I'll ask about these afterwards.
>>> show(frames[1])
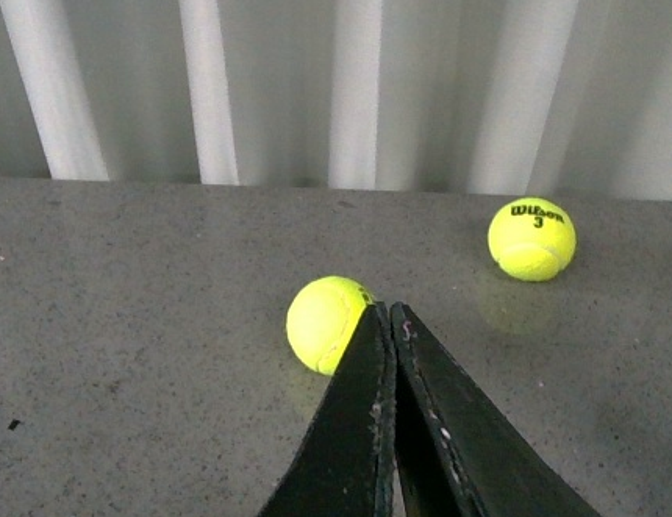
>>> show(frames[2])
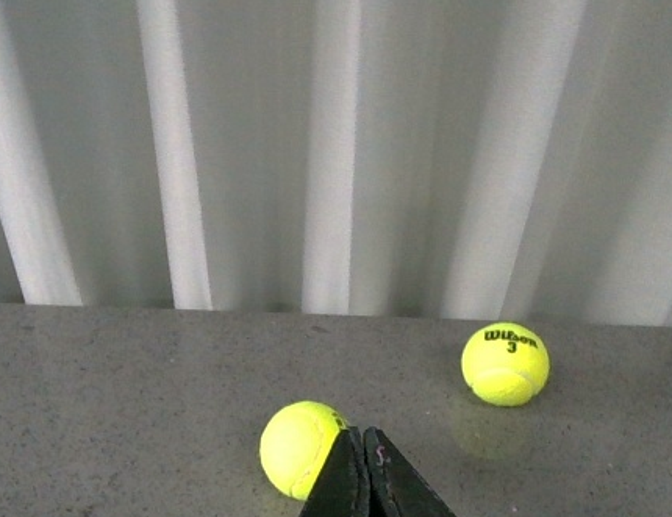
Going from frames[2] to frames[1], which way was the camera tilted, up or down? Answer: down
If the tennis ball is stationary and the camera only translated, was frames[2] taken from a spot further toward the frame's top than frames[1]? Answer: yes
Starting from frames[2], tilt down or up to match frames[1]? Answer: down
